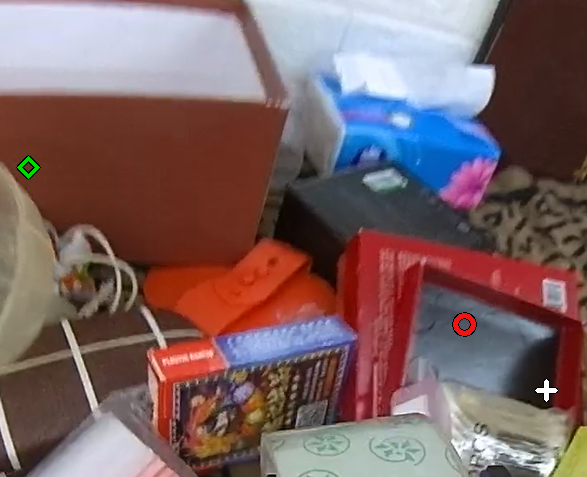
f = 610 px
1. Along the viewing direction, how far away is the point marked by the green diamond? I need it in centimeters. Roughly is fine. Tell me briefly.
Close to 28cm.
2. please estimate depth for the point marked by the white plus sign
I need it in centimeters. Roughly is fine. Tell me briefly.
28cm or so.
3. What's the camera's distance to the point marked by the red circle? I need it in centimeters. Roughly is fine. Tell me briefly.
Looks like 28cm.
